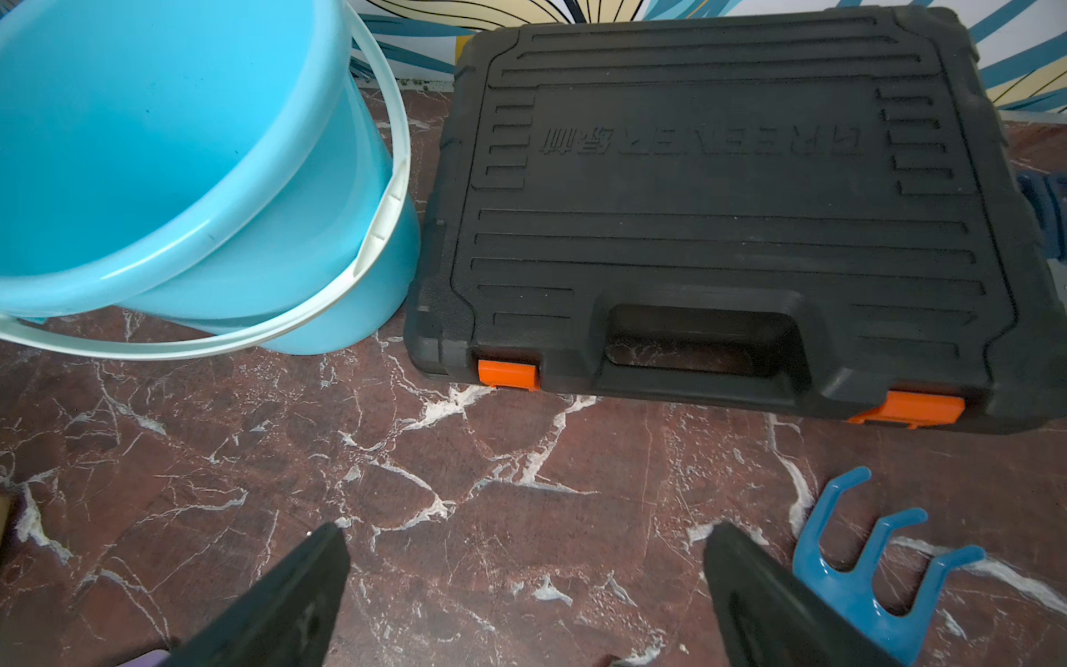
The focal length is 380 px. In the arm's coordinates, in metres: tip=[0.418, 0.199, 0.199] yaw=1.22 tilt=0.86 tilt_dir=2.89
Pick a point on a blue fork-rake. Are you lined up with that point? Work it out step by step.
Blue fork-rake: at (898, 633)
Going straight down, the gripper lands at: (554, 512)
Gap right in the image ≈ 0.196 m
Gap up in the image ≈ -0.056 m
Image right, in the arm's axes = (cos(yaw), sin(yaw)) = (cos(1.22), sin(1.22)) = (0.344, 0.939)
Image up, in the arm's axes = (-sin(yaw), cos(yaw)) = (-0.939, 0.344)
Move = gap right · image right + gap up · image up = 0.196 · (0.344, 0.939) + (-0.056) · (-0.939, 0.344) = (0.120, 0.165) m
Target = tip + move = (0.418, 0.199) + (0.120, 0.165) = (0.538, 0.364) m
Length of the move = √(0.120² + 0.165²) = 0.204 m
Lined up (within 0.02 m)? 0.204 ≥ 0.02, so no
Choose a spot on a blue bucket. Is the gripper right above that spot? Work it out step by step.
Blue bucket: at (205, 200)
Going straight down, the gripper lands at: (554, 512)
Gap right in the image ≈ -0.125 m
Gap up in the image ≈ 0.106 m
Image right, in the arm's axes = (cos(yaw), sin(yaw)) = (cos(1.22), sin(1.22)) = (0.344, 0.939)
Image up, in the arm's axes = (-sin(yaw), cos(yaw)) = (-0.939, 0.344)
Move = gap right · image right + gap up · image up = -0.125 · (0.344, 0.939) + 0.106 · (-0.939, 0.344) = (-0.143, -0.081) m
Target = tip + move = (0.418, 0.199) + (-0.143, -0.081) = (0.275, 0.118) m
Length of the move = √((-0.143)² + (-0.081)²) = 0.164 m
Lined up (within 0.02 m)? 0.164 ≥ 0.02, so no
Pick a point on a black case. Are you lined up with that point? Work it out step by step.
Black case: at (750, 182)
Going straight down, the gripper lands at: (554, 512)
Gap right in the image ≈ 0.130 m
Gap up in the image ≈ 0.182 m
Image right, in the arm's axes = (cos(yaw), sin(yaw)) = (cos(1.22), sin(1.22)) = (0.344, 0.939)
Image up, in the arm's axes = (-sin(yaw), cos(yaw)) = (-0.939, 0.344)
Move = gap right · image right + gap up · image up = 0.130 · (0.344, 0.939) + 0.182 · (-0.939, 0.344) = (-0.126, 0.185) m
Target = tip + move = (0.418, 0.199) + (-0.126, 0.185) = (0.292, 0.384) m
Length of the move = √((-0.126)² + 0.185²) = 0.224 m
Lined up (within 0.02 m)? 0.224 ≥ 0.02, so no
